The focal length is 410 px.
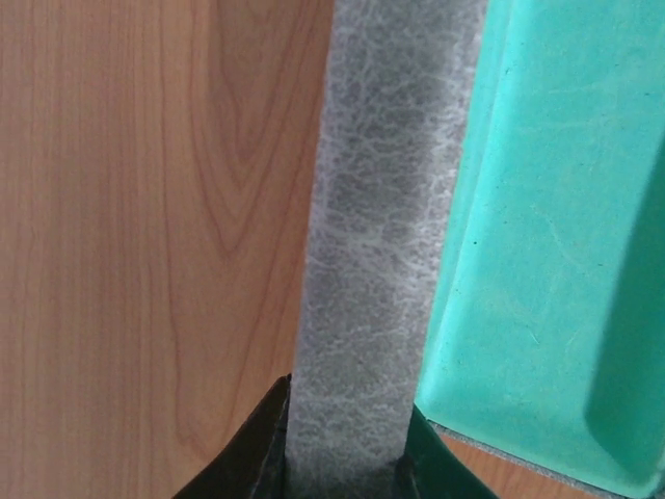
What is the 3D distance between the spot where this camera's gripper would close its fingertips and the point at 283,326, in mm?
58

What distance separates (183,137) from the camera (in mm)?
150

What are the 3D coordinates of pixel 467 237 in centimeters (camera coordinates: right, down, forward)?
(4.0, -0.4, 11.9)

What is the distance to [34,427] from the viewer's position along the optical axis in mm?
210

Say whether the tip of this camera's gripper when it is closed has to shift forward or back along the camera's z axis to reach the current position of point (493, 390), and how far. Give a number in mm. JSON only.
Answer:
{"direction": "forward", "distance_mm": 25}

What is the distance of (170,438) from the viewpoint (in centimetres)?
17.9

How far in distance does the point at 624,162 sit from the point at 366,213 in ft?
0.294

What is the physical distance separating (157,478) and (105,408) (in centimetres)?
4.1

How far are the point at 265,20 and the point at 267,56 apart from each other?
0.44 inches

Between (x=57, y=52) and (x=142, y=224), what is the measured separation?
7.7cm

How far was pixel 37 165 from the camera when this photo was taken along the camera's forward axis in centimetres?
17.6

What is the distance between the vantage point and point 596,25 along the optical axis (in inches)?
3.98

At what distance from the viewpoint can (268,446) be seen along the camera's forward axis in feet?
0.192

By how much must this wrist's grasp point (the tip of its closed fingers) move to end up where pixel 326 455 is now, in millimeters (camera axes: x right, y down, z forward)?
(-2, -7, -40)

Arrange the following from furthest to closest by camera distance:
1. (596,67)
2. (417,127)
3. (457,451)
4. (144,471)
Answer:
(144,471) > (457,451) > (596,67) > (417,127)

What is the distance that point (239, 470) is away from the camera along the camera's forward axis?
0.177ft

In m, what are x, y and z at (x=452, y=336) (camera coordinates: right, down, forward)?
(0.038, 0.026, 0.123)

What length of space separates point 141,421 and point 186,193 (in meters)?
0.108

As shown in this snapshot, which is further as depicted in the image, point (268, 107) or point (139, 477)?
point (139, 477)

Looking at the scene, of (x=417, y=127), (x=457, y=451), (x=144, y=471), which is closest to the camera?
(x=417, y=127)

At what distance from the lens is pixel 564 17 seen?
0.103m

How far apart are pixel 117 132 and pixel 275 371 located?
112 mm

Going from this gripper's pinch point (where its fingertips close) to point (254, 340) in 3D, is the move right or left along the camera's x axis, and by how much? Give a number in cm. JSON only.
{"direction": "left", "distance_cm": 3.0}

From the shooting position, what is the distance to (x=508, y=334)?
0.118 m

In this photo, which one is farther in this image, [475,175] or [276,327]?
[276,327]

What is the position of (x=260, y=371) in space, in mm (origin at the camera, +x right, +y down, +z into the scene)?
(-27, 47, 157)

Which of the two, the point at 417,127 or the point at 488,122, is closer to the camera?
the point at 417,127
